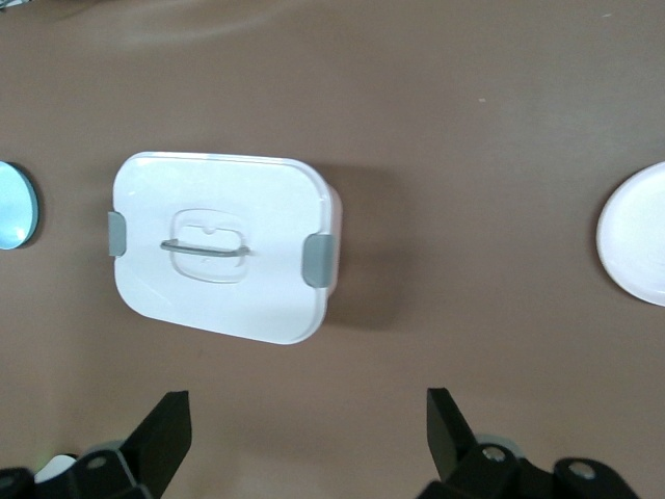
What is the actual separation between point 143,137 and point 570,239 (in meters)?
0.723

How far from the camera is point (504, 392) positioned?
597 mm

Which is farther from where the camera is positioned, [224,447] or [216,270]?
[224,447]

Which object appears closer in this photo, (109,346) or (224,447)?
(224,447)

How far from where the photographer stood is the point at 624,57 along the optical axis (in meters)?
0.496

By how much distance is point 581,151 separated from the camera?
1.717 ft

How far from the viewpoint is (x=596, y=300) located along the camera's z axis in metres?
0.542

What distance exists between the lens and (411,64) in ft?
1.881

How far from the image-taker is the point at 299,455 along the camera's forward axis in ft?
2.377

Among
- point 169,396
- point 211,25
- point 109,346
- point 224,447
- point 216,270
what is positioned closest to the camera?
point 169,396

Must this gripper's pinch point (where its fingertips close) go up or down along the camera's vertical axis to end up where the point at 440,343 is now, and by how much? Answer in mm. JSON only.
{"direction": "down", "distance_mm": 82}

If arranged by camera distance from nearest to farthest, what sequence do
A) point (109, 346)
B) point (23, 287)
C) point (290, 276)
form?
point (290, 276)
point (109, 346)
point (23, 287)

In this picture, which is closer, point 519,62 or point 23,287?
point 519,62

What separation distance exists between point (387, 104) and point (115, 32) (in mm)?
522

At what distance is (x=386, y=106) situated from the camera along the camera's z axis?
0.593 meters

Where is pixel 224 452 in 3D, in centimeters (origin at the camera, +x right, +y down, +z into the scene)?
(-21.4, 39.2, 77.7)

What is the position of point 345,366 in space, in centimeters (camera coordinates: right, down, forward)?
(1.8, 19.2, 67.1)

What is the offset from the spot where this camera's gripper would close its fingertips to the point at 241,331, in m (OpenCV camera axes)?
(-0.116, 0.049, 0.382)

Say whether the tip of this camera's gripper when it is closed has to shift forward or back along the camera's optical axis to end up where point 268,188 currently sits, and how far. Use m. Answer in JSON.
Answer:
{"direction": "forward", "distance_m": 0.337}

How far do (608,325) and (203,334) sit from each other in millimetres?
656

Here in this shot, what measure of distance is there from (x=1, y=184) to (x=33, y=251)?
15.4 cm

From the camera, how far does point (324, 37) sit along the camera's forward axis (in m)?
0.607

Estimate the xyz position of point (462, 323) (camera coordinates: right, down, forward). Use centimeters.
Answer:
(19.2, 10.9, 60.2)

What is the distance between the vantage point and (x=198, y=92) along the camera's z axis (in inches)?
26.96

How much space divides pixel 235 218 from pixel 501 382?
452 mm

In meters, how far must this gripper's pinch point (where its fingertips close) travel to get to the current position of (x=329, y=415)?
0.575

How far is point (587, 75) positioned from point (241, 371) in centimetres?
70.5
